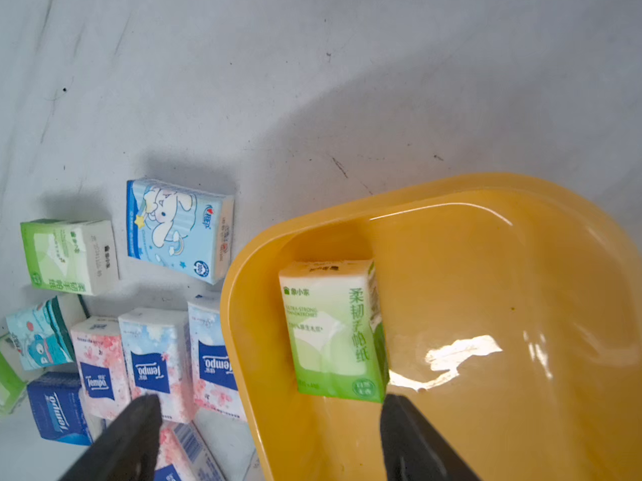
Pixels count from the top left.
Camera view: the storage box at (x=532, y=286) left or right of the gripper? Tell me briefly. To center on the storage box at (x=532, y=286), the arm must translate right.
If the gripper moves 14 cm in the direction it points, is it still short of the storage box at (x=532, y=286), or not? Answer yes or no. No
